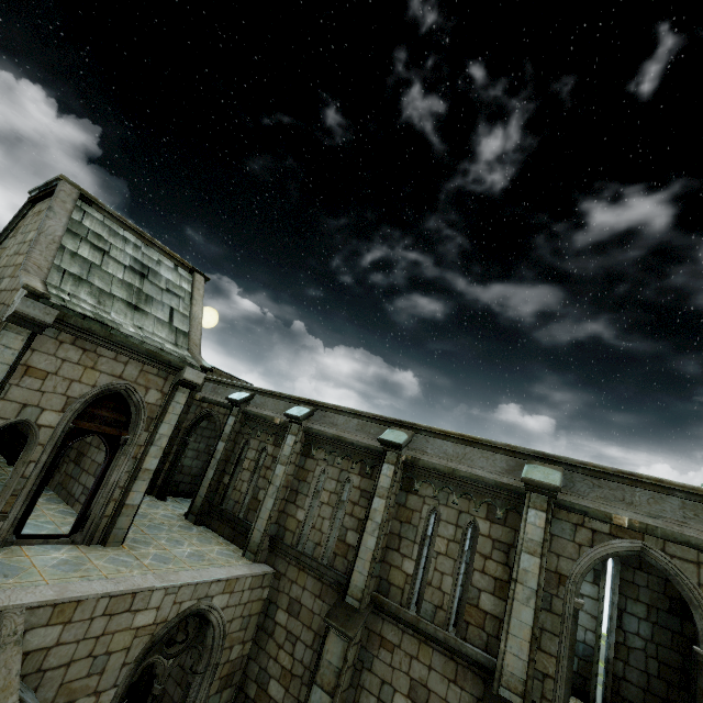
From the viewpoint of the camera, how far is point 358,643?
340 inches

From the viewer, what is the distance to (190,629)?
8695 millimetres

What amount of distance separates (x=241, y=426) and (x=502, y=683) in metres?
10.6

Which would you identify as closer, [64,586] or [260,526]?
[64,586]

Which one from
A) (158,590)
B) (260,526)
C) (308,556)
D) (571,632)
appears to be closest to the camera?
(571,632)

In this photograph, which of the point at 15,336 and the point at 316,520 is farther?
the point at 316,520

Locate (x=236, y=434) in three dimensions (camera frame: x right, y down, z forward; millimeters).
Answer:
(-4419, 3193, 13531)

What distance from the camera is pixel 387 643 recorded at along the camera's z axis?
27.8 ft

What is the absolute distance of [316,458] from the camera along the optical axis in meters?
11.5

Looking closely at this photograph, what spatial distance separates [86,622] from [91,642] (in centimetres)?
47

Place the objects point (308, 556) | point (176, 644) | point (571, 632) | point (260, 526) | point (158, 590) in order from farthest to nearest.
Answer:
point (260, 526) > point (308, 556) > point (176, 644) > point (158, 590) > point (571, 632)

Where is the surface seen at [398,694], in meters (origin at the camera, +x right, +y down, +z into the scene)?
(1.06, 7.77, 7.96)

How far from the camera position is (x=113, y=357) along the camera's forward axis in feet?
27.9

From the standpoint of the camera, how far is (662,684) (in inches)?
321

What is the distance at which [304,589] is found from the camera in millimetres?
9945

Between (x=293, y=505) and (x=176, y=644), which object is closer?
(x=176, y=644)

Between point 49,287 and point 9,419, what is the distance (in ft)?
9.30

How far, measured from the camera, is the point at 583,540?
7.34 m

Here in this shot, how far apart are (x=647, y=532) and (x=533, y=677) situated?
11.7 feet

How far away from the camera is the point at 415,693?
781 cm

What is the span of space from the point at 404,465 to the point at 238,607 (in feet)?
19.4

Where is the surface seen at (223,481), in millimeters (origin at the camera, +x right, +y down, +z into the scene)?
(-4773, 4855, 13109)

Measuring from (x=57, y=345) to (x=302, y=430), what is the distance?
6944mm
